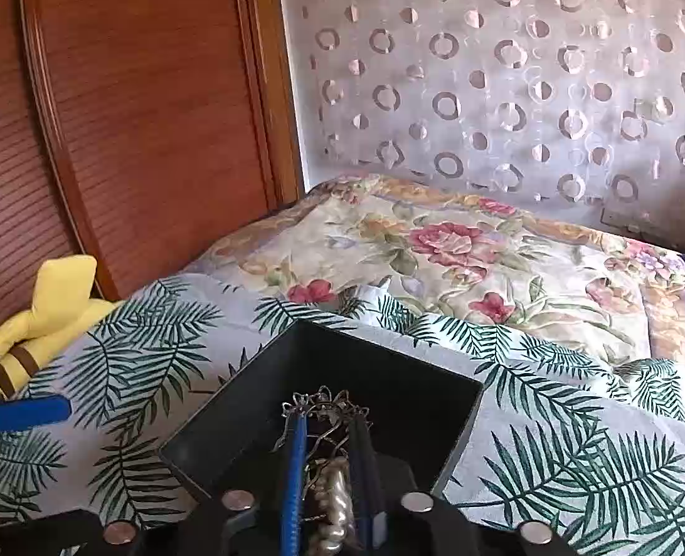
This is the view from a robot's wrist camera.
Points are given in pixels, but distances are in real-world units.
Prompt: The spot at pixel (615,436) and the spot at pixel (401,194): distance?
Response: Around 118.9cm.

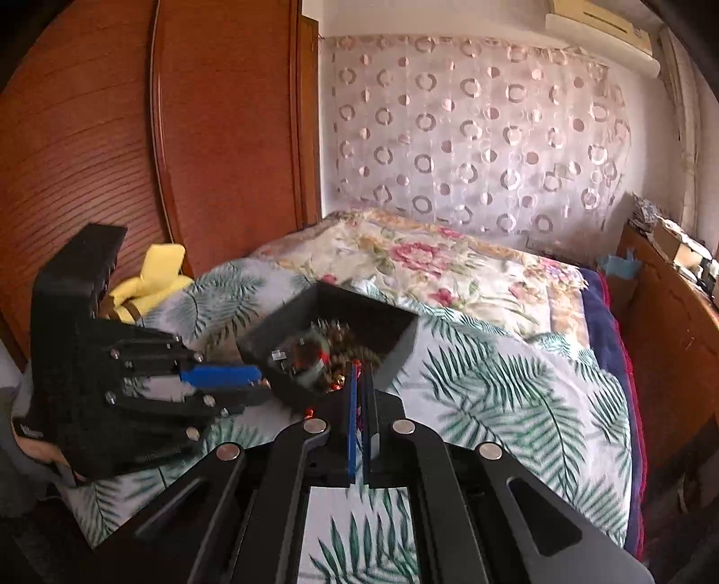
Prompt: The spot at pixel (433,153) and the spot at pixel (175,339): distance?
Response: Around 202.8cm.

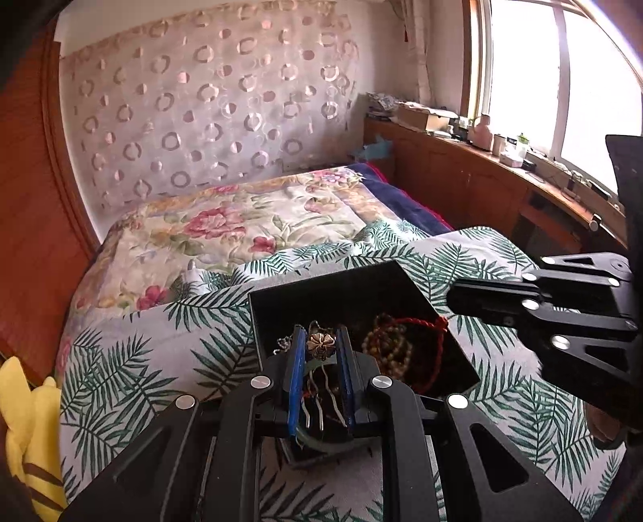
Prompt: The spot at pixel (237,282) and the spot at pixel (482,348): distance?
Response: Around 52.3cm.

